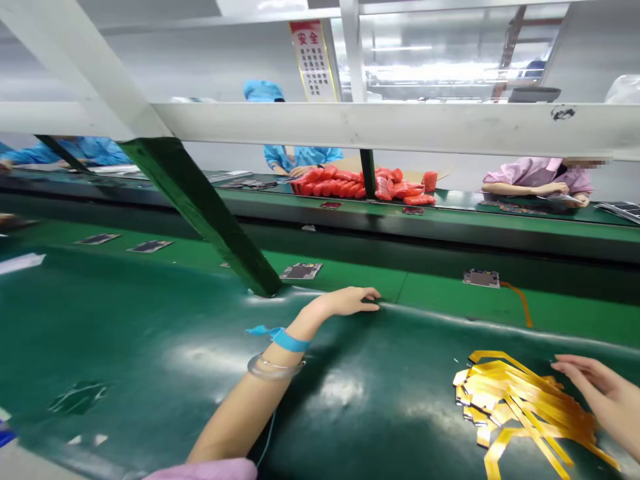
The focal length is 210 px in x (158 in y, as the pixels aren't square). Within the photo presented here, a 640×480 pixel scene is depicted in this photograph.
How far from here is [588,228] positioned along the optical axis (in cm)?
44.2

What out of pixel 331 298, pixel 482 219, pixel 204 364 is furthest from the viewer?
pixel 482 219

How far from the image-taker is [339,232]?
2.544 ft

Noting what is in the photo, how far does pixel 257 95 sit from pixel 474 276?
57.54 inches

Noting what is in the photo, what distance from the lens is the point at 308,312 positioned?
0.359 meters

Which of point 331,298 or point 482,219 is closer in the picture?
point 331,298

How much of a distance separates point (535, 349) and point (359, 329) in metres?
0.332

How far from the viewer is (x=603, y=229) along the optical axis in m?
0.418

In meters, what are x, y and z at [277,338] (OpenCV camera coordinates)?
(-0.056, 0.193, 0.359)

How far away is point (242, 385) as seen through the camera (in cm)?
33.0

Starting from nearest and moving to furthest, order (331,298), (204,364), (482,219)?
1. (331,298)
2. (204,364)
3. (482,219)

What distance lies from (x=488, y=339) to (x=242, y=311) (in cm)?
52.5

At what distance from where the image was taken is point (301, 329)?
1.130ft

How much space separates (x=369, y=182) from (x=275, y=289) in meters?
0.648

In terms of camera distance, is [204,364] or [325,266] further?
[325,266]

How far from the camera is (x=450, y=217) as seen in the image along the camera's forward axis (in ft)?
2.299

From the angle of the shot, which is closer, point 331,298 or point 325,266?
point 331,298

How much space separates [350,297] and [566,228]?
0.797 m

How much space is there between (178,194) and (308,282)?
0.344m

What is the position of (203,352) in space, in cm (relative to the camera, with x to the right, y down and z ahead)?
(-19.5, 27.4, 50.0)

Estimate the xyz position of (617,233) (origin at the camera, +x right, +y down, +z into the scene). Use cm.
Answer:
(97.4, -2.9, 38.8)

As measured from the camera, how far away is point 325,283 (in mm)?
574

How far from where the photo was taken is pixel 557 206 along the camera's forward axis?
2.120 feet
